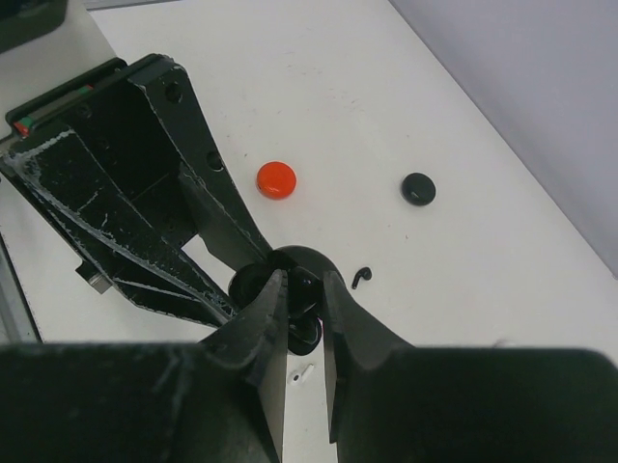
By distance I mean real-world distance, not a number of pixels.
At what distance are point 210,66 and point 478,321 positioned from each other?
0.50 m

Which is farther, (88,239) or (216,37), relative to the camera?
(216,37)

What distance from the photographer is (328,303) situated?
10.9 cm

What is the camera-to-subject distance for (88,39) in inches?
5.60

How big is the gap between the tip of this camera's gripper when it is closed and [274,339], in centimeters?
6.3

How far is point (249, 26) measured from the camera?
1.934 feet

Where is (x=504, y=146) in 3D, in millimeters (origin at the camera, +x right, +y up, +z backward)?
(329, 149, -633)

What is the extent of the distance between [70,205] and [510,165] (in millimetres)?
646

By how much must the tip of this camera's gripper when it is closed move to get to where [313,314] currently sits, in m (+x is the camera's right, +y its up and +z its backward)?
(0.003, -0.017, -0.010)

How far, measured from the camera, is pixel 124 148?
15.6 centimetres

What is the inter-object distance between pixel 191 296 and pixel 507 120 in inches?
25.67

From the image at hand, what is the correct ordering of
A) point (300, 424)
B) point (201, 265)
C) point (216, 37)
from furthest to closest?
point (216, 37) → point (201, 265) → point (300, 424)

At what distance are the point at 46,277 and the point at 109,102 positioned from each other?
0.30m

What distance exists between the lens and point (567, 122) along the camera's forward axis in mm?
566

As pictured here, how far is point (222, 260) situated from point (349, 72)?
497mm

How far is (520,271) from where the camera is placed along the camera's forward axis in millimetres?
529

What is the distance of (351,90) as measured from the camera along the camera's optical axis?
0.59 meters

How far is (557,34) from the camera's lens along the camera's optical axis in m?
0.53

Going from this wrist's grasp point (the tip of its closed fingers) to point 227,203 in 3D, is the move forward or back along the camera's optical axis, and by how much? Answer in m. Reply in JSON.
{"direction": "forward", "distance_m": 0.020}

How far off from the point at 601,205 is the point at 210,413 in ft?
2.31

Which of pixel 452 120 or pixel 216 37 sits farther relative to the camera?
pixel 452 120

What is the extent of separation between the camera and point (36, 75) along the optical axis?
134 mm

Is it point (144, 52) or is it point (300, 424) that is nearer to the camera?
point (300, 424)

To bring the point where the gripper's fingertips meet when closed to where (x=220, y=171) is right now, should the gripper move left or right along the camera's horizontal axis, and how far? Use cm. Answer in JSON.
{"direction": "left", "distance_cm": 3.9}

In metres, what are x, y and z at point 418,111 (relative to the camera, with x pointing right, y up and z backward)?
(0.176, 0.200, -0.611)

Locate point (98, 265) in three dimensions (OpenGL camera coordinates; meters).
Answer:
(-0.096, -0.014, -0.168)

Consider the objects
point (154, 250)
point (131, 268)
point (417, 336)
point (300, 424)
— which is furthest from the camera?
point (417, 336)
